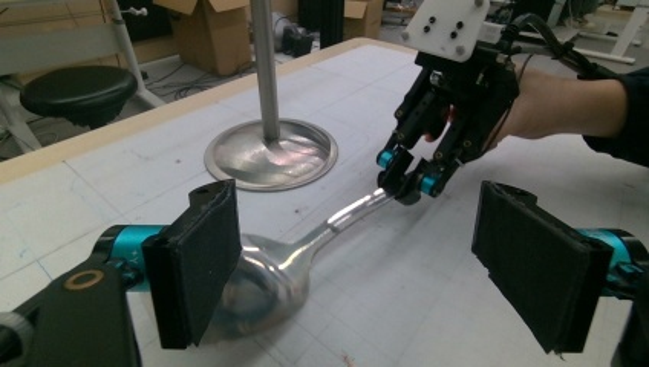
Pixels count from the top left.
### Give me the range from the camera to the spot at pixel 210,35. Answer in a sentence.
The spot at pixel 210,35 lies at roughly 207 cm from the camera.

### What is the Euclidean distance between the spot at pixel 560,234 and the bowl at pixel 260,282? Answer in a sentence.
The Euclidean distance from the spot at pixel 560,234 to the bowl at pixel 260,282 measures 16 cm.

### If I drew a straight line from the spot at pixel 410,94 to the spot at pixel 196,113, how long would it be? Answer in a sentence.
In the real scene, the spot at pixel 410,94 and the spot at pixel 196,113 are separated by 30 cm, point to point.

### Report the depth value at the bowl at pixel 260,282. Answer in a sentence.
Looking through the camera, the bowl at pixel 260,282 is about 20 cm away.

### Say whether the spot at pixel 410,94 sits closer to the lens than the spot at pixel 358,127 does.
yes

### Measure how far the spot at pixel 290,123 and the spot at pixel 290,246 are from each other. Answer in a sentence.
Measured in 3D, the distance from the spot at pixel 290,123 to the spot at pixel 290,246 is 23 cm.

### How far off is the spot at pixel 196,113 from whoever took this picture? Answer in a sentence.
The estimated depth of the spot at pixel 196,113 from the camera is 45 cm.

